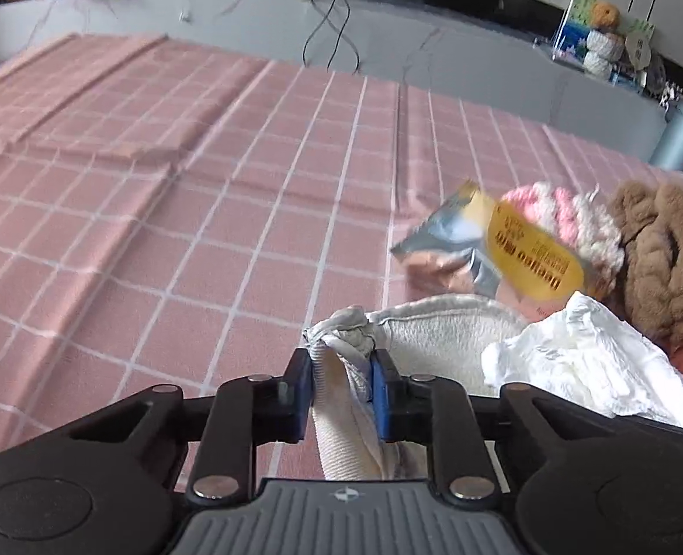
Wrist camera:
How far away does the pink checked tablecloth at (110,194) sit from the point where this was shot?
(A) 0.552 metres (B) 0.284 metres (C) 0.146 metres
B
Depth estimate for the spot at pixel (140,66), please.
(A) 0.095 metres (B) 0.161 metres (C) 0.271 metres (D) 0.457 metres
D
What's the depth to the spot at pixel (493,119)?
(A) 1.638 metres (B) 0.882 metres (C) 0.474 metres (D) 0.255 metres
C
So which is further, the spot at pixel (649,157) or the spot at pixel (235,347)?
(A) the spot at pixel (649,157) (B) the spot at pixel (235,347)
A
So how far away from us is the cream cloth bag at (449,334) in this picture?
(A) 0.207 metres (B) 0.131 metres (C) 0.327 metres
A
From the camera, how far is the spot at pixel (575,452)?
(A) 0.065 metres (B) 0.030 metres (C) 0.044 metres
A
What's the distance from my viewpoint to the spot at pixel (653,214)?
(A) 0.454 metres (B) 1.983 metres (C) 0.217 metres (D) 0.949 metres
C
